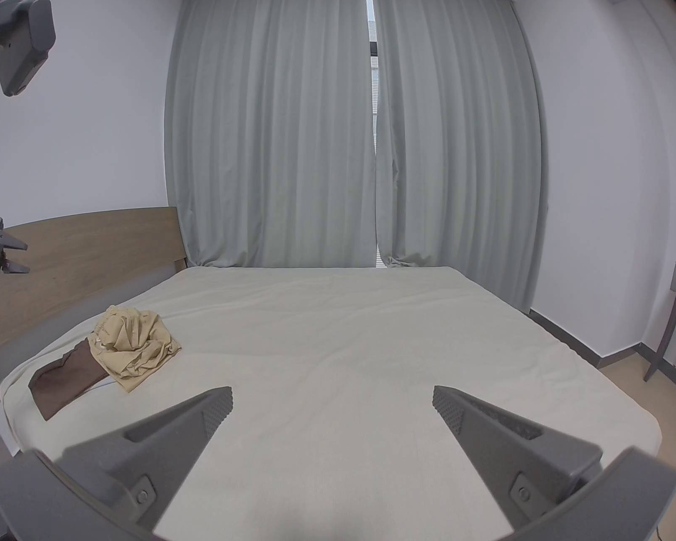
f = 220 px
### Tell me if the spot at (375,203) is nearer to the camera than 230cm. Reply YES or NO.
YES.

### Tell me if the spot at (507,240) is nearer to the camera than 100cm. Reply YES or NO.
NO.

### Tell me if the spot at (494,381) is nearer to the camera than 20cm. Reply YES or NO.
NO.

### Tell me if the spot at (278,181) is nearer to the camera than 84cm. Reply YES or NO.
NO.

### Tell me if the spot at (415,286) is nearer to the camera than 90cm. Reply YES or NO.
NO.

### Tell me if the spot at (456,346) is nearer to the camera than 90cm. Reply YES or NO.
YES.

